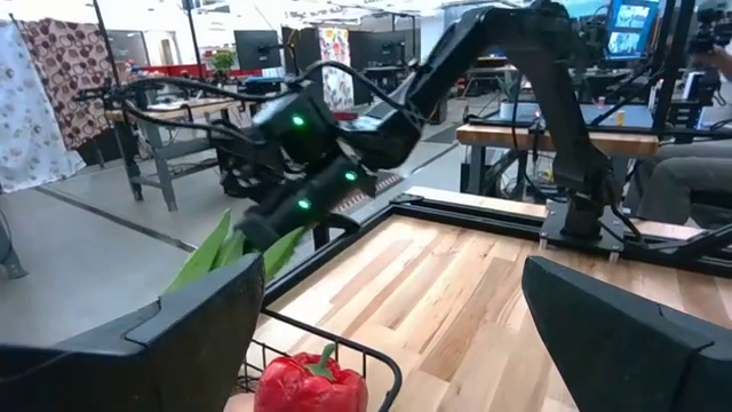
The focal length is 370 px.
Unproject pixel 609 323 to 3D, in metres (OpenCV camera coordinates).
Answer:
(0.049, 0.023, 0.074)

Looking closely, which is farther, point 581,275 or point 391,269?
point 391,269

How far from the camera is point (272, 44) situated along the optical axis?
13.494ft

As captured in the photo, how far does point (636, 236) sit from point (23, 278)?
318.3 cm

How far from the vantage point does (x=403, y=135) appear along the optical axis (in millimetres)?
392

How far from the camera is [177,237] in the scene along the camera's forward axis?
9.021 ft

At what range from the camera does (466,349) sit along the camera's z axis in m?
0.441

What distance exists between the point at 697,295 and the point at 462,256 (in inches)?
12.72

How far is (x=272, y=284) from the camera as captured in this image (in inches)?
22.12

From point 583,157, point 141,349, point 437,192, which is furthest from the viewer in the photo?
point 437,192

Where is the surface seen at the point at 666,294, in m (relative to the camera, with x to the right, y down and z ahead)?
(0.415, 0.119, 0.510)

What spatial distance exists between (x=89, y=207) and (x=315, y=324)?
12.836ft

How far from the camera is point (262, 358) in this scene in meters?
0.437

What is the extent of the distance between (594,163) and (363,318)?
16.55 inches

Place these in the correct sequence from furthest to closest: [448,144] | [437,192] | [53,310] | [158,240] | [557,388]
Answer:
[448,144], [158,240], [53,310], [437,192], [557,388]

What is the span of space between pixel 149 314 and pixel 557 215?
0.756 meters

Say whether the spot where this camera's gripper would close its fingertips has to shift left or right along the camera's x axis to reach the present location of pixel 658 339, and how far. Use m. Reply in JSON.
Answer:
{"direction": "right", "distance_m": 0.040}

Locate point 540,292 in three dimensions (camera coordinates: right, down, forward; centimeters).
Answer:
(4.6, 2.2, 9.8)

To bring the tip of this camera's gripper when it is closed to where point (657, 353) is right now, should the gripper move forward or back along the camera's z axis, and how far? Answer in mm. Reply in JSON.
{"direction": "back", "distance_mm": 46}

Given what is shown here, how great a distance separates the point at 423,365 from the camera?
16.53 inches

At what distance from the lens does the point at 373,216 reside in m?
0.775

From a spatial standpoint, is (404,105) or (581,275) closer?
(581,275)

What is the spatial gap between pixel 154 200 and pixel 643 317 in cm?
400.9

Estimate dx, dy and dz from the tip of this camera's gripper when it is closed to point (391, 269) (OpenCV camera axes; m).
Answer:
(0.028, 0.081, 0.504)

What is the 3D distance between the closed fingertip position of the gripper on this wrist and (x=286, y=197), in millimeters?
275

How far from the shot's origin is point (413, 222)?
77.8 centimetres

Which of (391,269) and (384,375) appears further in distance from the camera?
(391,269)
